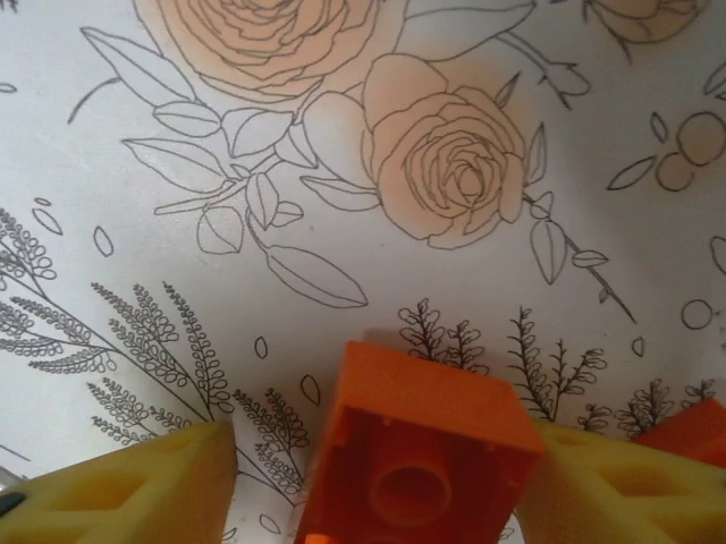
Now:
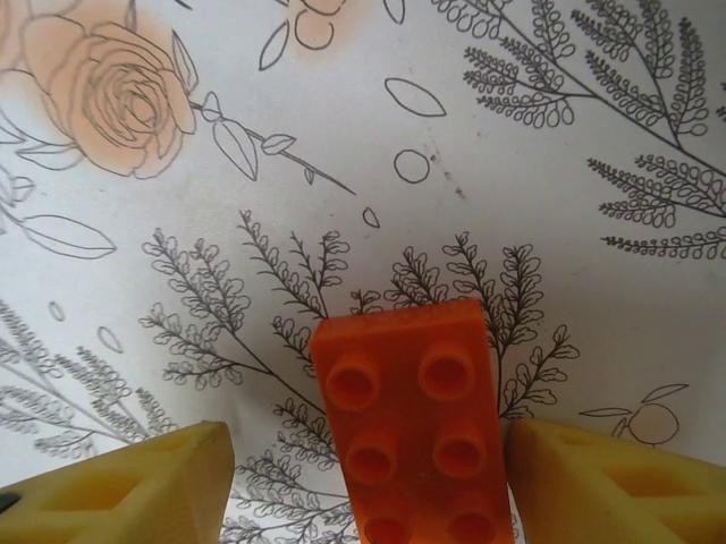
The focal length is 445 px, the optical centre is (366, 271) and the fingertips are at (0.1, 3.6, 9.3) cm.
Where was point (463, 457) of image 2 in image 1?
out of view
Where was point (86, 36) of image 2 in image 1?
[446, 93]
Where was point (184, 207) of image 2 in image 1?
[464, 287]
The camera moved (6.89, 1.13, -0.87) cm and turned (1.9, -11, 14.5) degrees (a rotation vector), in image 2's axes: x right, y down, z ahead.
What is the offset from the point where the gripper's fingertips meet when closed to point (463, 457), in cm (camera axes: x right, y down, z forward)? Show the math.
Same point in image 1: out of view, so can't triangulate
Estimated depth: about 8.0 cm
Right of the camera = (x - centre x) * depth / focal length = (463 - 366) * 8.0 / 445 = 1.7 cm
Down from the camera = (y - centre y) * depth / focal length = (457 - 271) * 8.0 / 445 = 3.3 cm
Offset = (right, down, depth) - fingertips = (1.7, 3.3, 8.0) - (0.1, 3.6, 9.3) = (1.6, -0.3, -1.3) cm
Would closing now pinch that exact spot? yes
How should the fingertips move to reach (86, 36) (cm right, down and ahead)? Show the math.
Same point in image 1: (446, 93)
Lens distortion: small
Corrected for the turn = (446, 93) rotated by (-1.9, 11, -14.5) degrees = (488, 77)
Shift in x = 488 - 86 = 402 px
Pixels from centre = 488 - 366 = 122 px
Depth = (focal length * move right - pixels from centre * move ahead) / shift = (445 * 6.89 - 122 * (-0.87)) / 402 = (3066.05 - (-106.14)) / 402 = 3172.19 / 402 = 7.9 cm
Right of the camera = (x - centre x) * depth / focal length = (86 - 366) * 7.9 / 445 = -5.0 cm
Down from the camera = (y - centre y) * depth / focal length = (36 - 271) * 7.9 / 445 = -4.2 cm
Offset = (right, down, depth) - fingertips = (-5.0, -4.2, 7.9) - (0.1, 3.6, 9.3) = (-5.1, -7.8, -1.4) cm
Would closing now pinch that exact spot? no
